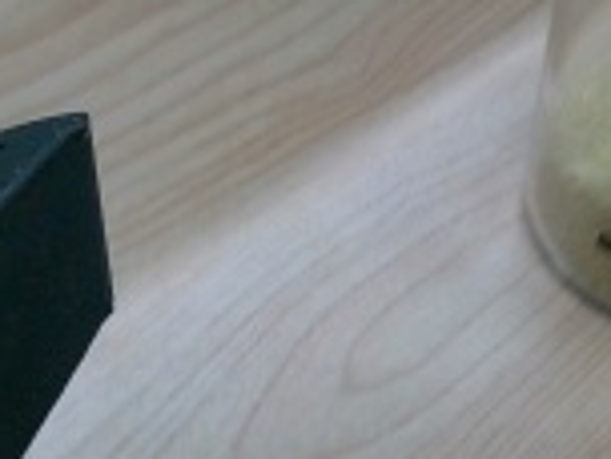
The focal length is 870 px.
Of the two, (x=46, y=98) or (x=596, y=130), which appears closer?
(x=596, y=130)

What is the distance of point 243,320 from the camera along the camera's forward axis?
0.248 metres

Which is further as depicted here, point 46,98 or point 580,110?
point 46,98

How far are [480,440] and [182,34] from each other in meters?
0.172

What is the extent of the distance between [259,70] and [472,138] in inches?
3.03

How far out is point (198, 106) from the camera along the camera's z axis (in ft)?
0.953

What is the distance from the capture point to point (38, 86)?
298 mm

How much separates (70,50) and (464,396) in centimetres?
17.9

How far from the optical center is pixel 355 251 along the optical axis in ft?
0.845

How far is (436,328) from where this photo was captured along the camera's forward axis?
24.3 centimetres

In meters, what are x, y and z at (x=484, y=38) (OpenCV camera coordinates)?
(0.064, -0.068, 0.301)

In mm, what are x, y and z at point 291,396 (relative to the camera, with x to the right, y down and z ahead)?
(-3, 43, 236)

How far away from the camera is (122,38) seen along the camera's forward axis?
309 mm

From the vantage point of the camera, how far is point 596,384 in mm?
230

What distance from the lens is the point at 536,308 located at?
244 mm

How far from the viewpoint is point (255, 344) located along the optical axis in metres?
0.244

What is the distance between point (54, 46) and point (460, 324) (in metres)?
0.171

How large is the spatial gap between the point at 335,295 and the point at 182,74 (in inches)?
3.91

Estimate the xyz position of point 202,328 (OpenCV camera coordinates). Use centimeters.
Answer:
(-2.7, 2.6, 24.8)

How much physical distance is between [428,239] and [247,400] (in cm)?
7.0
